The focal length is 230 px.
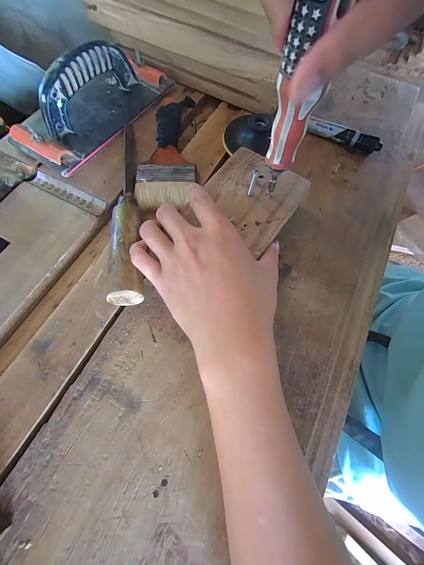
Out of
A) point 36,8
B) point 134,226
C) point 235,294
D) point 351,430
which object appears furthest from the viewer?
point 36,8

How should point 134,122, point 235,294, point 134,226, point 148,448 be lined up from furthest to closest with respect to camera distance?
point 134,122
point 134,226
point 148,448
point 235,294

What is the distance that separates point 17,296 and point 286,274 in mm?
277

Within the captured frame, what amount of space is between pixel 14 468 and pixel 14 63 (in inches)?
20.76

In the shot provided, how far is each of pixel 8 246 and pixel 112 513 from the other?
273 mm

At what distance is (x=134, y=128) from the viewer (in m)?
0.324

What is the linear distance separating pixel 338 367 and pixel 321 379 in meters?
0.034

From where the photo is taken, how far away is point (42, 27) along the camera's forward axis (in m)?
0.481

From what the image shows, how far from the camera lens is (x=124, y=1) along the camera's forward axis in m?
0.319

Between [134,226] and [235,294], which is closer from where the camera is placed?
[235,294]

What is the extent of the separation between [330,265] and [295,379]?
126 mm

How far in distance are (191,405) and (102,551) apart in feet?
0.363

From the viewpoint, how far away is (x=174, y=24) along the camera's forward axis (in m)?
0.304

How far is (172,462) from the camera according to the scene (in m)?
0.186

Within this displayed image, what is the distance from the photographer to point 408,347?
0.866 feet

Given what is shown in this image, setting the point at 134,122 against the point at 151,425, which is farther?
the point at 134,122

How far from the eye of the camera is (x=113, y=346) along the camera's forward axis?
8.59 inches

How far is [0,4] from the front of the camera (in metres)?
0.431

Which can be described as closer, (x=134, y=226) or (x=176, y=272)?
(x=176, y=272)

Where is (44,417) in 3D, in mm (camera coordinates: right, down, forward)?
(-141, 114, 195)

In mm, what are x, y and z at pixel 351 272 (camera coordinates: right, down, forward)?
(150, -11, 250)

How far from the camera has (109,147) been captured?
31.2 cm

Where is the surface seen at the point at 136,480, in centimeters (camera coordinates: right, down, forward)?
(-5.9, 15.4, 18.1)
